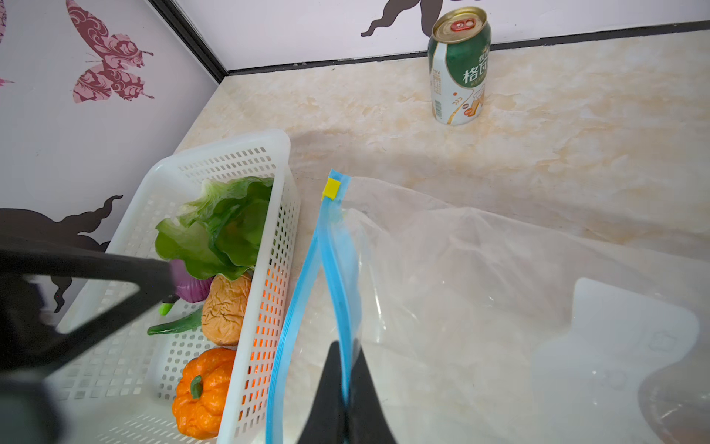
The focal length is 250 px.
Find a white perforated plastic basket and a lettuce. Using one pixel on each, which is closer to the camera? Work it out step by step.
White perforated plastic basket: at (114, 389), depth ~ 30.5 cm
Lettuce: at (213, 238), depth ~ 25.8 cm
Comparison: 25.8 < 30.5
Answer: lettuce
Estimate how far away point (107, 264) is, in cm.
11.1
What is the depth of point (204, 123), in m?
0.614
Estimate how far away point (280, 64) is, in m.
0.627
